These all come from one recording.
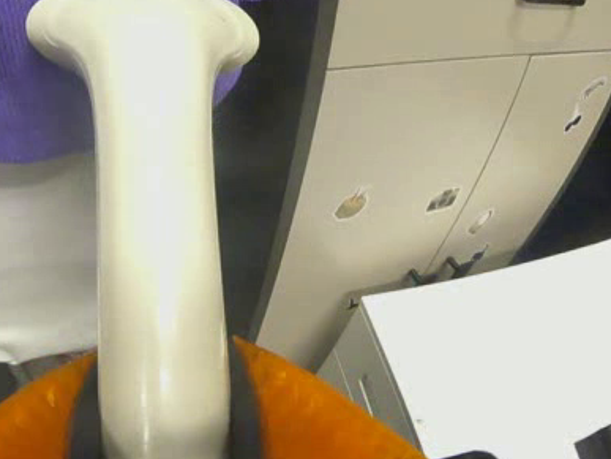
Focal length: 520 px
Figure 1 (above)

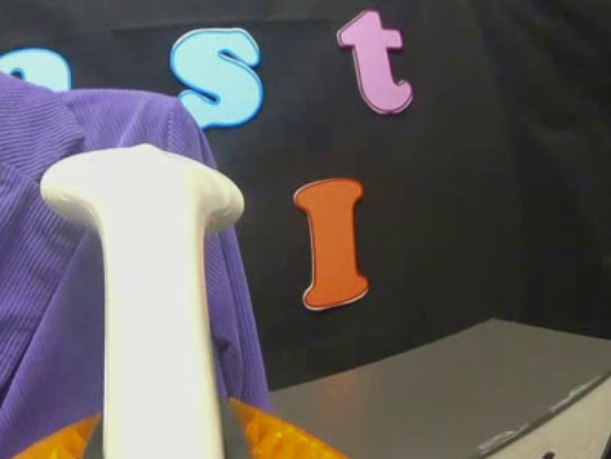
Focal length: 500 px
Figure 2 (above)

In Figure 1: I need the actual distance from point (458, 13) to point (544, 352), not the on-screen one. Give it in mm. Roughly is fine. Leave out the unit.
552
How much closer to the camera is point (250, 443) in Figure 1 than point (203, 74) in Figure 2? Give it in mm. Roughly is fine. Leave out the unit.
945
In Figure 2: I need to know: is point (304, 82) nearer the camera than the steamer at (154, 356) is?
nope
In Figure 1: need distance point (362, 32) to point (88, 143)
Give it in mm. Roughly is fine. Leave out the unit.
231
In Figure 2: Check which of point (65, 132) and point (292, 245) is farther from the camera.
point (292, 245)
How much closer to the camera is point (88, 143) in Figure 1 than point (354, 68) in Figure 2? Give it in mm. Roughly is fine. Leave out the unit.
927
